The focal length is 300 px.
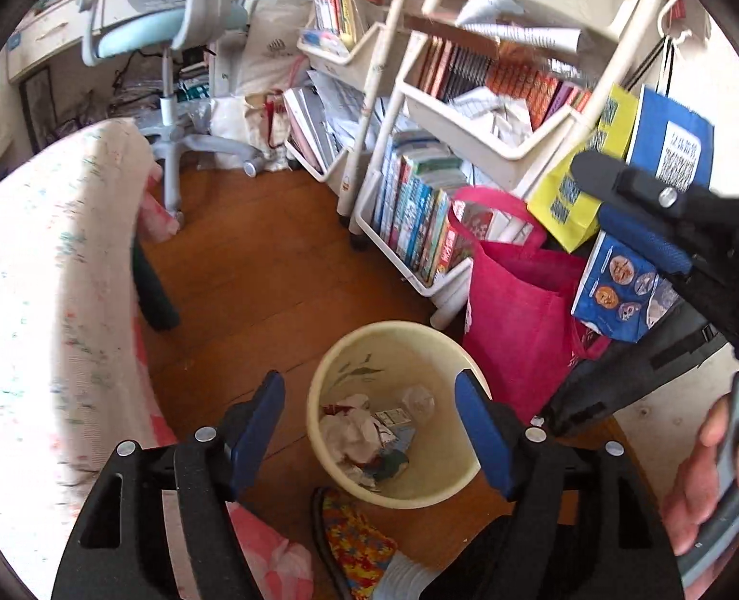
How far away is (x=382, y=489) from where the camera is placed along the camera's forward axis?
1.194ft

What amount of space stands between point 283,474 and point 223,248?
0.530 metres

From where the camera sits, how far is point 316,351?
0.588m

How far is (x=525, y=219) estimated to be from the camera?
0.321m

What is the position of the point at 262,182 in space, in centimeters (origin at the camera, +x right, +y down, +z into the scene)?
(-33.1, -36.3, 82.8)

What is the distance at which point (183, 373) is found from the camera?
487mm

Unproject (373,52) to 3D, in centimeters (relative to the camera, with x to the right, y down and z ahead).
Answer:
(0.9, -49.0, 43.6)

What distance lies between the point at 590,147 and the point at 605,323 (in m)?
0.211

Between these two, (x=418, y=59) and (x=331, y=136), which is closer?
(x=418, y=59)

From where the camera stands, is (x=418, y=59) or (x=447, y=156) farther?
(x=447, y=156)

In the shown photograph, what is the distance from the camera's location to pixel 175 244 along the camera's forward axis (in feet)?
2.083

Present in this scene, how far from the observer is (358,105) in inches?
25.68

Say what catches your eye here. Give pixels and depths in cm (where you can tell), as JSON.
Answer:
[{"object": "colourful slipper", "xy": [356, 549]}, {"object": "cream waste bin", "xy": [447, 487], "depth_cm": 27.5}, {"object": "white rolling bookshelf", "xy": [418, 227], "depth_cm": 61.4}, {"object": "pink tote bag", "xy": [519, 313], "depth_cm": 35.2}]

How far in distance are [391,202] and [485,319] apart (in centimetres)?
33.6

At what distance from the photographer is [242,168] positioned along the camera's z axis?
2.780ft

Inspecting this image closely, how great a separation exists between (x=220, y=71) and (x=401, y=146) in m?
0.803

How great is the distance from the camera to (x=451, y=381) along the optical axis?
0.377 metres

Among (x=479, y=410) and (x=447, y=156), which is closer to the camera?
(x=479, y=410)
